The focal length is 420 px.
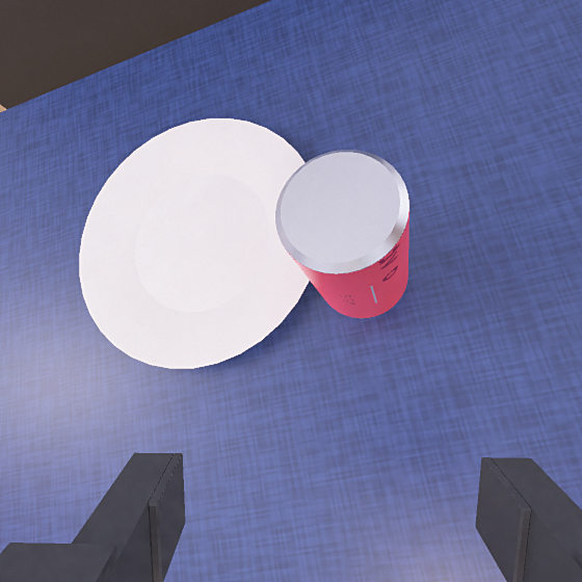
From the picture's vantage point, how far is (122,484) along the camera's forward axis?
0.10 m

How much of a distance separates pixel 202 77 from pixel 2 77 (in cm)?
47.4

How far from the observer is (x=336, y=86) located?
0.36 metres

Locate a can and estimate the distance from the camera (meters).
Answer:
(348,230), 0.197 meters

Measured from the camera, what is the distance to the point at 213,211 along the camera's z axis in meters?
0.36

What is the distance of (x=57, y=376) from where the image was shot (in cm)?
36.3

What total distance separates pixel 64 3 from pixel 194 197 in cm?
44.3

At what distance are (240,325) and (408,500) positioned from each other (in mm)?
165

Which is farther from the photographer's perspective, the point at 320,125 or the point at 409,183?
the point at 320,125

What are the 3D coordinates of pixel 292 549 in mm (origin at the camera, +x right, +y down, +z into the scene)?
(1, 174, 281)

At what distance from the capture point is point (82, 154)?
422mm

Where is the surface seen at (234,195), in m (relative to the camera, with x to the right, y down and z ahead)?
(-0.049, -0.082, 0.358)

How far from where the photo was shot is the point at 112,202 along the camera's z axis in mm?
378

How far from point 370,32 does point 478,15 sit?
88 millimetres

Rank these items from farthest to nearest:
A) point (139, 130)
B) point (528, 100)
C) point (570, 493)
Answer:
1. point (139, 130)
2. point (528, 100)
3. point (570, 493)

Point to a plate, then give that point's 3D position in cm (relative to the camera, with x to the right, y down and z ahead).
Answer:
[192,245], at (-8.4, -3.9, 35.6)

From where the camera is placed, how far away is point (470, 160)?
0.32 m

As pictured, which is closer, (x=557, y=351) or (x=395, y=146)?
(x=557, y=351)

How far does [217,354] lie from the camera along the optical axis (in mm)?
312
